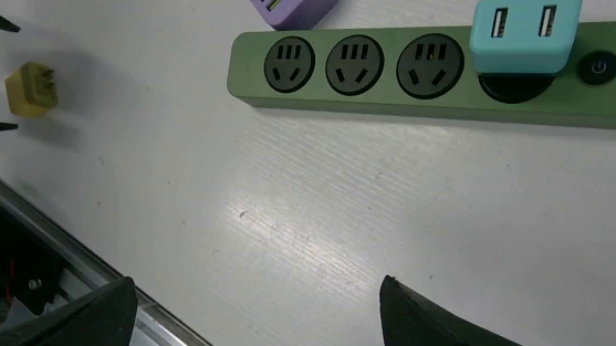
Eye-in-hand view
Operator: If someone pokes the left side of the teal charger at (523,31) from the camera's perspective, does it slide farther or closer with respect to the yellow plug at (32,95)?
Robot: farther
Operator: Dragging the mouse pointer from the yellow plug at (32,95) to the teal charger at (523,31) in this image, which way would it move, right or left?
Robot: right
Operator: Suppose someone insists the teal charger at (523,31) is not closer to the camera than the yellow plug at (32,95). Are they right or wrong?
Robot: wrong
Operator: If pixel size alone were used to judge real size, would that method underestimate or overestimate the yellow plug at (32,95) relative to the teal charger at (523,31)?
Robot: underestimate
